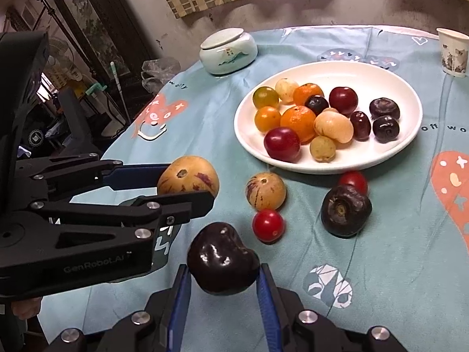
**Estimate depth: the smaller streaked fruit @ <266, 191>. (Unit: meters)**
It's roughly 0.234 meters from the lens.

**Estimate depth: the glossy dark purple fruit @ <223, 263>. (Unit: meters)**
It's roughly 0.109 meters from the lens.

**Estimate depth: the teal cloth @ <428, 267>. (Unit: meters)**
It's roughly 0.154 meters from the lens.

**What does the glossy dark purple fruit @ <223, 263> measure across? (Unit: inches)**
Roughly 1.4 inches.

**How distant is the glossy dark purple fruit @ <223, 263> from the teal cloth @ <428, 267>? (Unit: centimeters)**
I'd say 18.4 centimeters.

